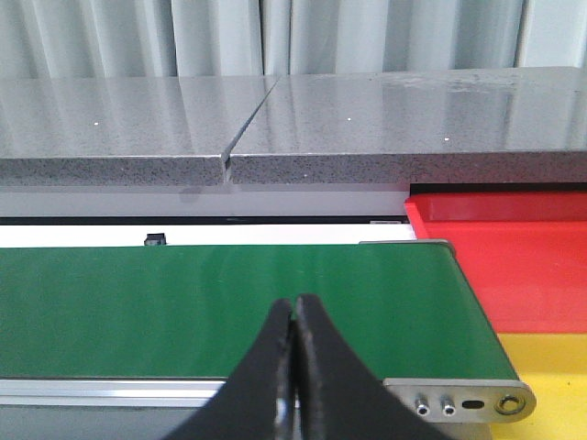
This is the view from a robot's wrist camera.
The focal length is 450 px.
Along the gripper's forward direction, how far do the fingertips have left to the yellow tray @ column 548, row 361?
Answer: around 176 millimetres
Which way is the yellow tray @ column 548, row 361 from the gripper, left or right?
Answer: right
